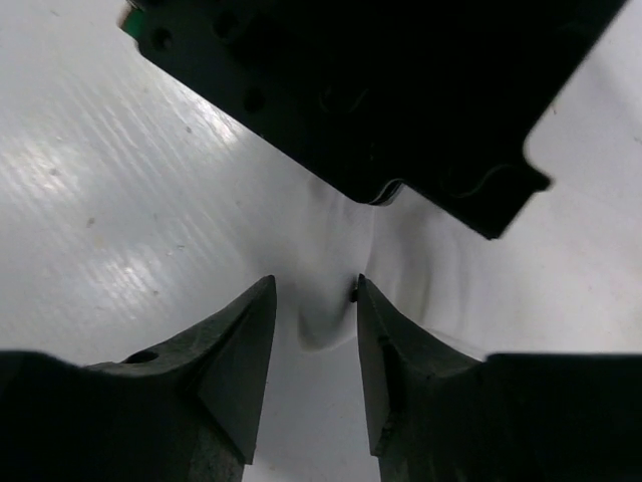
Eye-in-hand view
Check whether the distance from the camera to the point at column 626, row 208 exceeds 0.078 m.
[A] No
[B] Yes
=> B
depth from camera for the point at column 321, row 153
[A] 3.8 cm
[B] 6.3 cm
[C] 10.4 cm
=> B
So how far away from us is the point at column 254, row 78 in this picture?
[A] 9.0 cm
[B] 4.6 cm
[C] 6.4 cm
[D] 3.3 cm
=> C
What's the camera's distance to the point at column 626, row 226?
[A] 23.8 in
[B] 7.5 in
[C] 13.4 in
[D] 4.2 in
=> B
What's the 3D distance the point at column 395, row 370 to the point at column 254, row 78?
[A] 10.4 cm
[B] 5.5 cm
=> B
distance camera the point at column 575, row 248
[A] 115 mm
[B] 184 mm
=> B
